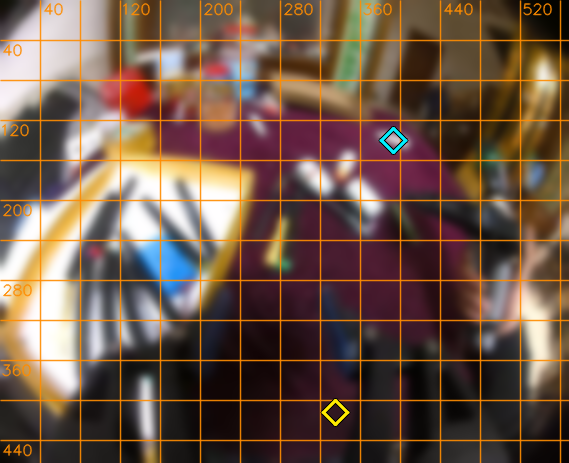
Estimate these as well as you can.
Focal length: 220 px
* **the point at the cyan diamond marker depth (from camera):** 490 mm.
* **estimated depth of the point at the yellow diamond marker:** 145 mm.
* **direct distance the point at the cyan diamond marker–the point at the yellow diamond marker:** 602 mm.
